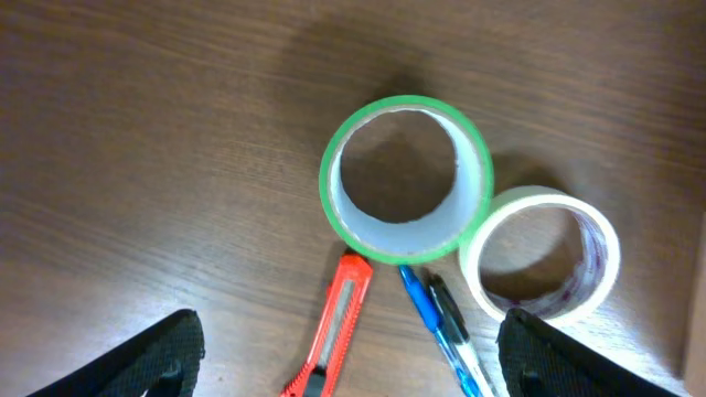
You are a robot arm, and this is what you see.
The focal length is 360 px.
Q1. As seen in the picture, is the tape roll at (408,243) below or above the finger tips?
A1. Above.

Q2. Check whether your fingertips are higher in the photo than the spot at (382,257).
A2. No.

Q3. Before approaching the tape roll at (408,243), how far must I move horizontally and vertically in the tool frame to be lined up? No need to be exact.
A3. 3 cm right, 4 cm down.

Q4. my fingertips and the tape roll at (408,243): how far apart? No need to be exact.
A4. 12 cm.

